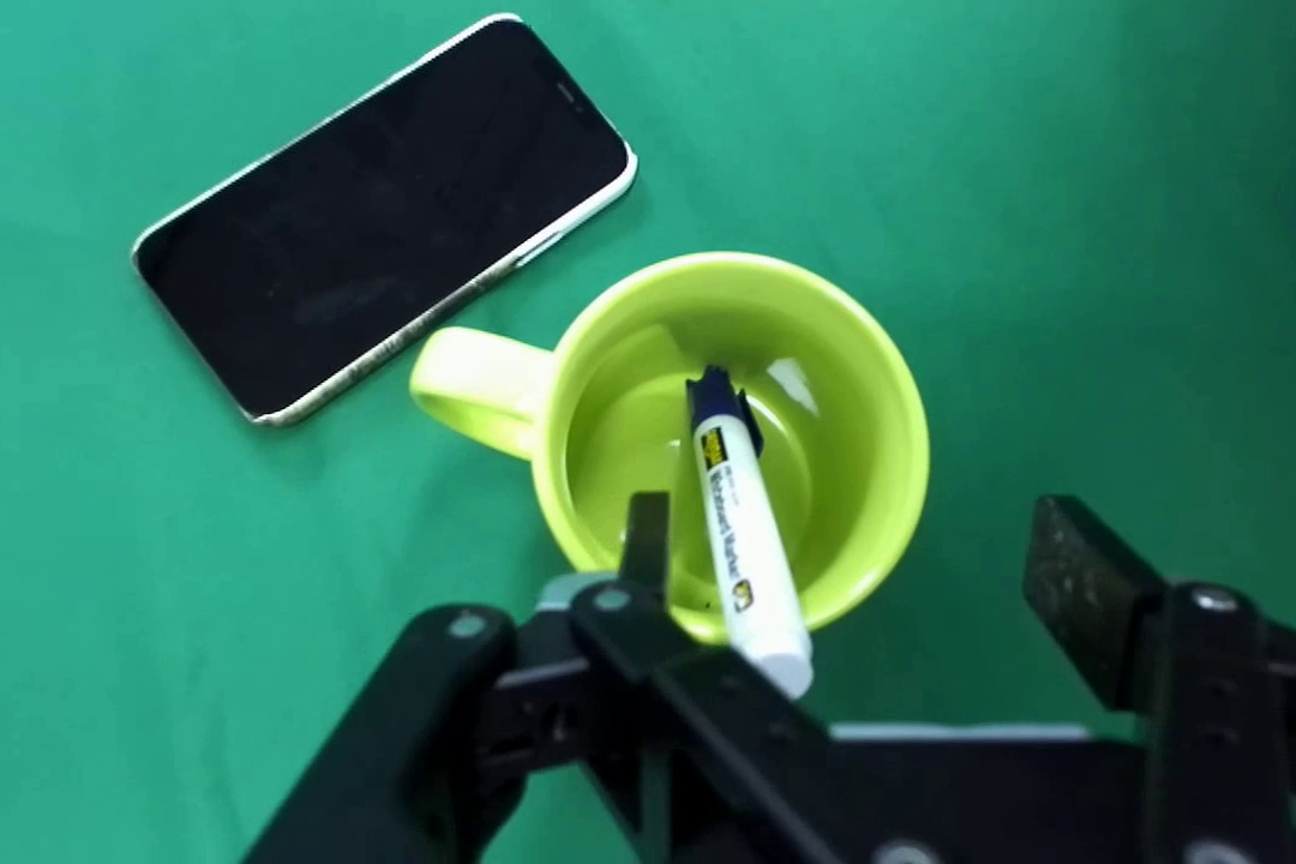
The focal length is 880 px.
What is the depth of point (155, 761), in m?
0.247
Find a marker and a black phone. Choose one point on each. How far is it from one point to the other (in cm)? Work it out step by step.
Marker: pixel (753, 539), depth ~ 18.6 cm
Black phone: pixel (388, 216), depth ~ 27.8 cm
Gap across the image ~ 14.2 cm
Depth gap = 27.8 - 18.6 = 9.2 cm
Straight-line distance = sqrt(gap across the image**2 + depth gap**2) = sqrt(14.2**2 + 9.2**2) = 16.9 cm
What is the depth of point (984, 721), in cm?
27.5
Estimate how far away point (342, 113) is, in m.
0.283
